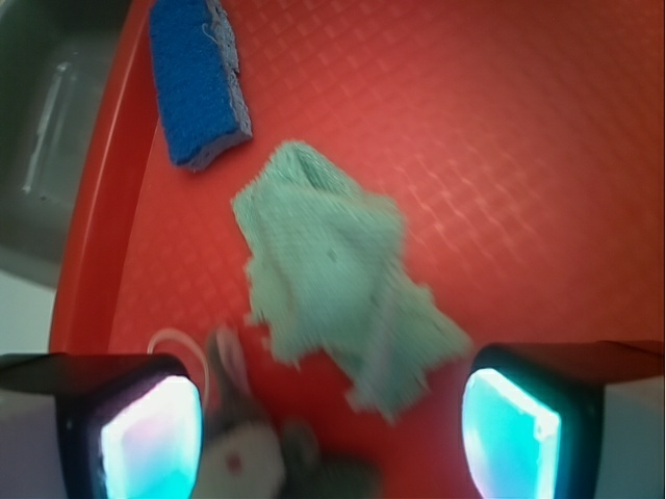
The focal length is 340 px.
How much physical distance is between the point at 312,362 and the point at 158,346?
0.068 meters

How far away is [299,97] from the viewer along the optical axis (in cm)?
13.9

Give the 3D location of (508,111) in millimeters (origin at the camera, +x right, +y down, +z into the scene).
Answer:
(72, -53, 123)

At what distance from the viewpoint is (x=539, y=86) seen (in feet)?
0.398

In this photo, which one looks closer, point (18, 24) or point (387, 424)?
point (387, 424)

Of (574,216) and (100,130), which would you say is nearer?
(574,216)

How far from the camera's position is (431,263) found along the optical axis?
0.126 meters

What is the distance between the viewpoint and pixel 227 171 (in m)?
0.143

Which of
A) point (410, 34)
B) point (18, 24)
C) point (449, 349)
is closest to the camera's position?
point (449, 349)

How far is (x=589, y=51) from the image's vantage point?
118mm

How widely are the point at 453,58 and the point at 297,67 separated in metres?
0.062

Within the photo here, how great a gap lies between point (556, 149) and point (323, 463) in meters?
0.139

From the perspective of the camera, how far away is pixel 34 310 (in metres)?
0.165

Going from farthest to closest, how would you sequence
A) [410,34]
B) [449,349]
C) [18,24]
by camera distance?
1. [18,24]
2. [410,34]
3. [449,349]

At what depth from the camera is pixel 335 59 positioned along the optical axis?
0.447 ft

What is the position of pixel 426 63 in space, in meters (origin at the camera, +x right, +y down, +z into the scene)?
(0.043, -0.074, 0.129)

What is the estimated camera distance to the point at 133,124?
0.145m

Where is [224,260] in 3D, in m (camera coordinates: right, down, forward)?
(-0.038, 0.002, 0.141)

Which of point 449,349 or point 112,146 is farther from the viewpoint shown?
point 112,146

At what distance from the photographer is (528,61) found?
0.401ft

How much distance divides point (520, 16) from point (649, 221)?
3.61 inches

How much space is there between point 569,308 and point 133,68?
19.7 centimetres

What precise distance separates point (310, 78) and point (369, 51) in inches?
1.02
